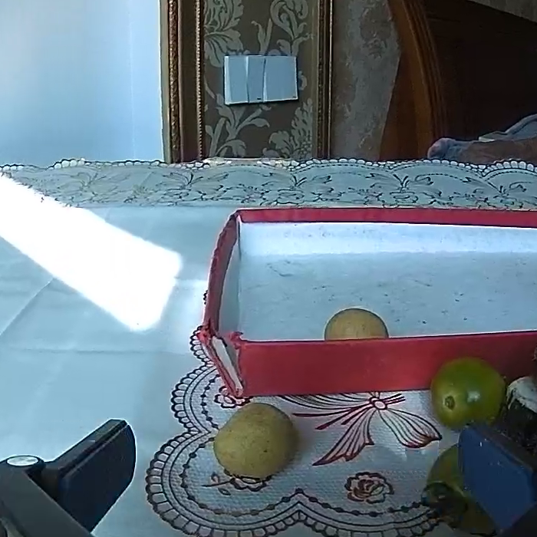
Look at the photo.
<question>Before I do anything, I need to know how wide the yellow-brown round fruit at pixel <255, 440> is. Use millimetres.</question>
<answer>32 millimetres or so.</answer>
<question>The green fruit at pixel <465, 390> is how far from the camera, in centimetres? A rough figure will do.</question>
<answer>23 centimetres, roughly.</answer>
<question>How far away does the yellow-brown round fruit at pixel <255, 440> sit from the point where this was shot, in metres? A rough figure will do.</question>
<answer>Estimated at 0.20 metres.</answer>
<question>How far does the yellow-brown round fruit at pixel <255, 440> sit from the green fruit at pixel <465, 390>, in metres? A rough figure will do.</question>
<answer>Approximately 0.09 metres.</answer>
